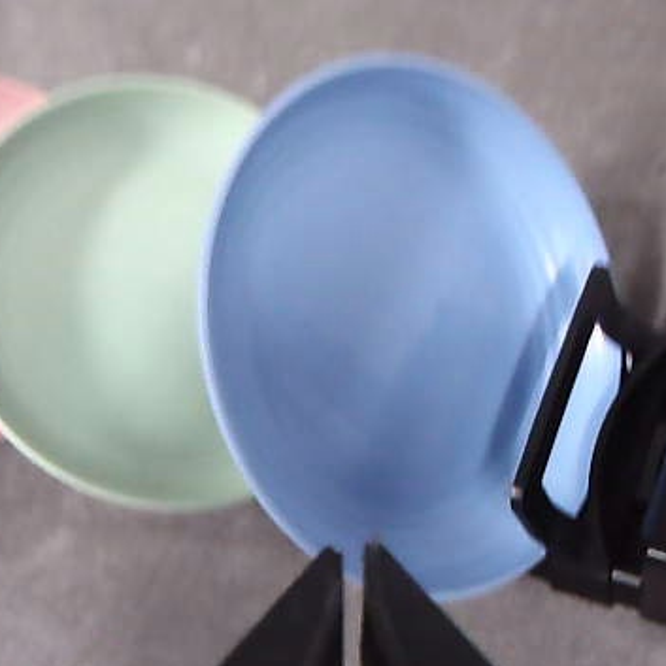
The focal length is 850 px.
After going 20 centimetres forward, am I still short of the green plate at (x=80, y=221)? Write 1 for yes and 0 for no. 1
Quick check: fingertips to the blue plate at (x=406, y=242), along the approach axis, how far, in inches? 9.1
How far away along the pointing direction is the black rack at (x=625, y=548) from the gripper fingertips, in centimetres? 17.7
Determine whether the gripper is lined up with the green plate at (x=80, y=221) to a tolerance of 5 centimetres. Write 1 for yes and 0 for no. 0
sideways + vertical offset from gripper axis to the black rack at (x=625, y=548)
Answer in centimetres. 10.6 right; 11.1 down
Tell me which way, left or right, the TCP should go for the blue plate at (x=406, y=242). right
